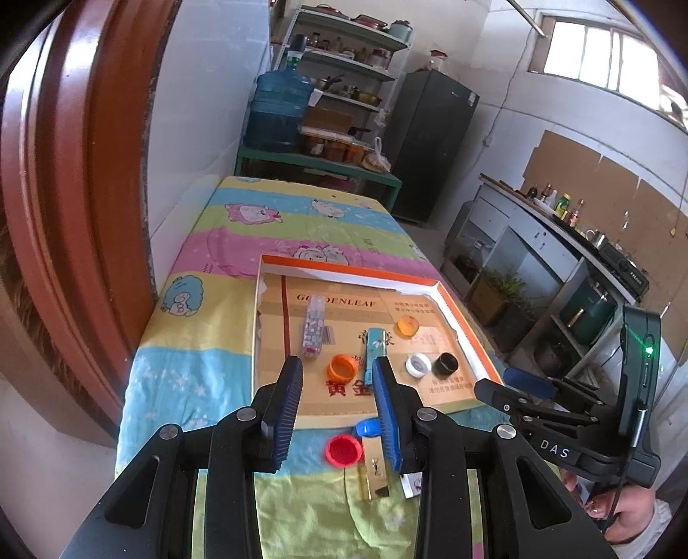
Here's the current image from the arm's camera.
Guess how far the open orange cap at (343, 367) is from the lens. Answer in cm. About 27.7 centimetres
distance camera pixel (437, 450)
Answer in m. About 0.060 metres
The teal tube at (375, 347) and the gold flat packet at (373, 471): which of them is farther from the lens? The teal tube
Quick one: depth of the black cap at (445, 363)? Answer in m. About 0.316 metres
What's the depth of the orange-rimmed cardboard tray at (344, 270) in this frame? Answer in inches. About 15.3 inches
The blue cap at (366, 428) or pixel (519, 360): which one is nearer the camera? The blue cap at (366, 428)
